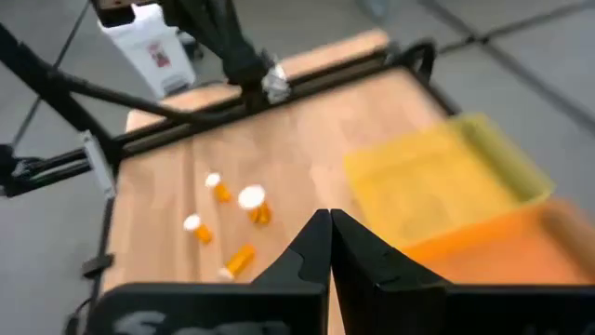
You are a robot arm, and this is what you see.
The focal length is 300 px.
Operator: What left-right shift would put the TCP in line with the white cap located at (x=251, y=199) in m? No need to be exact.
Robot: Left: 0.09 m
Operator: How far forward along the gripper's axis does the white cap located at (x=251, y=199) sit relative to the gripper's fingertips in m? No need to be exact.
Robot: 0.35 m
